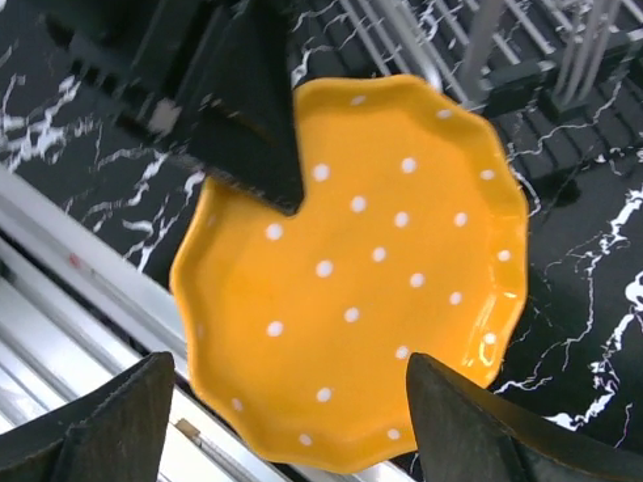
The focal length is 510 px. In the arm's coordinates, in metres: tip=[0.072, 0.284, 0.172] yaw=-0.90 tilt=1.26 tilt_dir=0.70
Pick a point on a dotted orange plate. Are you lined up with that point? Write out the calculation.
Dotted orange plate: pixel (308, 308)
Going straight down, the gripper lands at: (314, 428)
Gap right in the picture ≈ 0.000 m
Gap up in the picture ≈ 0.052 m
Picture right, in the arm's axes = (cos(yaw), sin(yaw)) = (cos(-0.90), sin(-0.90)) = (0.622, -0.783)
Picture up, in the arm's axes = (-sin(yaw), cos(yaw)) = (0.783, 0.622)
Move = gap right × picture right + gap up × picture up = 0.000 × (0.622, -0.783) + 0.052 × (0.783, 0.622) = (0.041, 0.032) m
Goal = tip + move = (0.072, 0.284) + (0.041, 0.032) = (0.113, 0.316) m
Length of the move = √(0.041² + 0.032²) = 0.052 m
Lined up (within 0.02 m)? 0.052 ≥ 0.02, so no
